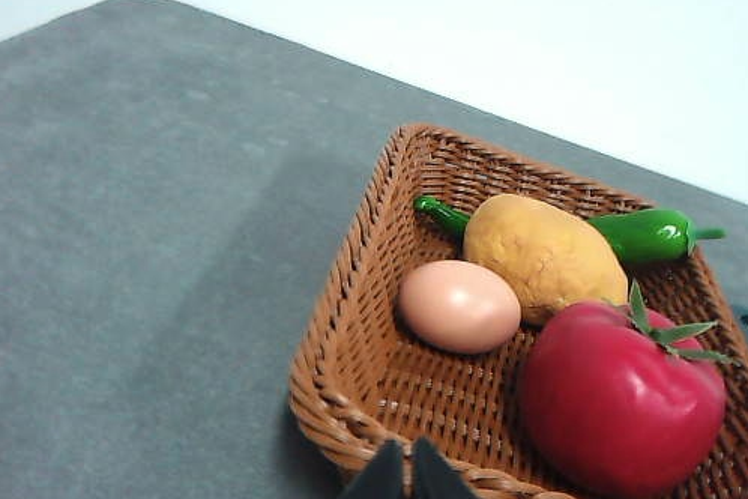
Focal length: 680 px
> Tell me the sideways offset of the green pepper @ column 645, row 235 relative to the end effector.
5.3 inches right.
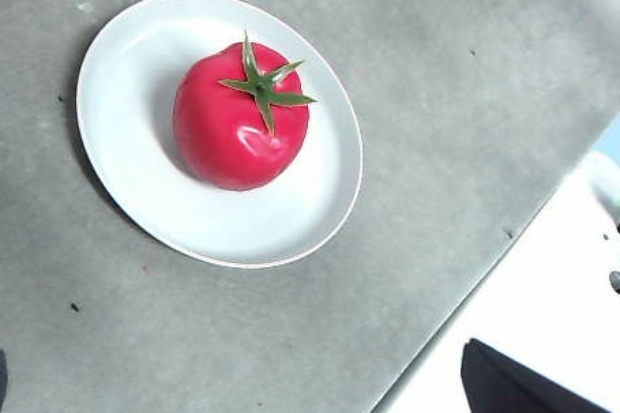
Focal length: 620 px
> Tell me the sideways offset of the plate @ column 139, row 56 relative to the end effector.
2.4 inches left.
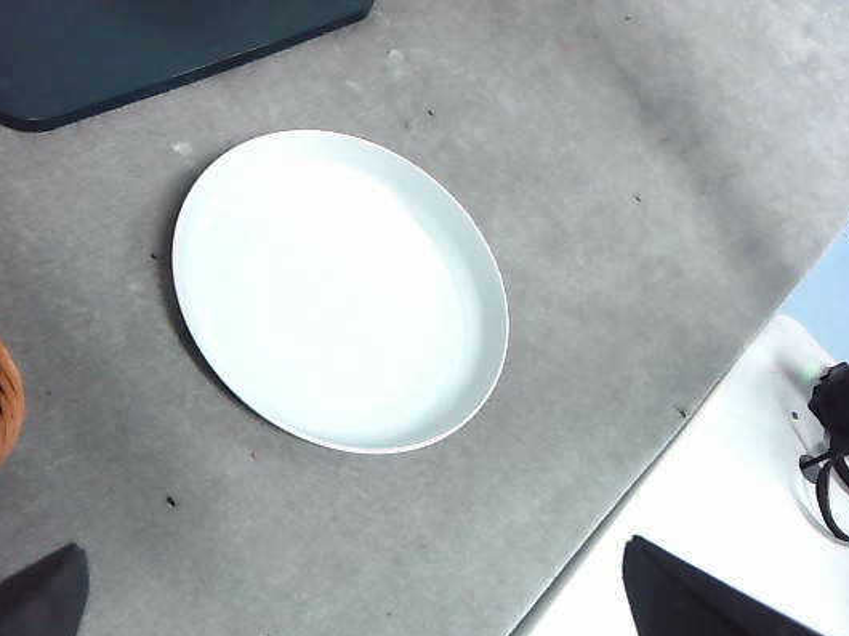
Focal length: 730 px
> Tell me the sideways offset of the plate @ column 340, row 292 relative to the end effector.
0.4 inches left.
